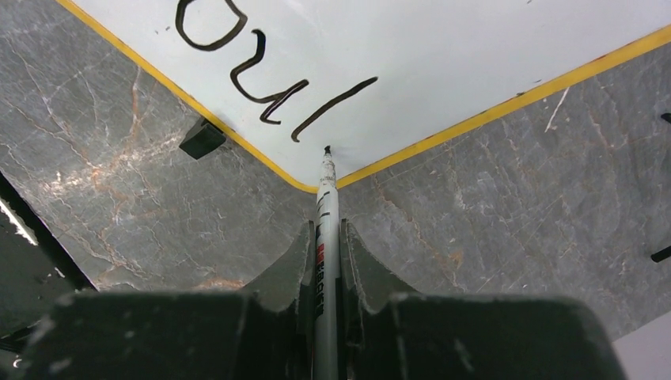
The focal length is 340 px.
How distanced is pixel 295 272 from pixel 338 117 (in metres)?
0.095

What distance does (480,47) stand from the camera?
0.123 metres

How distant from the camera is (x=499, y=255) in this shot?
1.078ft

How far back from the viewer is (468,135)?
10.59 inches

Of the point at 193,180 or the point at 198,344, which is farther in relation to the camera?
the point at 193,180

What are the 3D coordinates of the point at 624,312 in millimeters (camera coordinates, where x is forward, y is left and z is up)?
(434, -372, -155)

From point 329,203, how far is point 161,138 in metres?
0.126

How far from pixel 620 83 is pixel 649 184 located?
0.133m

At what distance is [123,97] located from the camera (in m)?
0.194

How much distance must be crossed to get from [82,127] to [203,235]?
96mm

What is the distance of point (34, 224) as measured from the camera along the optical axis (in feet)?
0.671

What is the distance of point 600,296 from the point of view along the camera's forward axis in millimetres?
405

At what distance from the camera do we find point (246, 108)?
176mm

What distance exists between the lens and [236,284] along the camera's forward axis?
25.9 centimetres

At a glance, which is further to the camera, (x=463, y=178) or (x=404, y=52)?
(x=463, y=178)

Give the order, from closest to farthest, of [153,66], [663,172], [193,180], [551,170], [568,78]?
[568,78] < [153,66] < [193,180] < [551,170] < [663,172]

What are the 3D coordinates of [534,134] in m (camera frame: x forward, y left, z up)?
(0.286, -0.169, 0.048)

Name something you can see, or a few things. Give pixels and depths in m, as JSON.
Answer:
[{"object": "board", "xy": [443, 55], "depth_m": 0.128}, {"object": "grey marker", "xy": [326, 202], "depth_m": 0.146}]
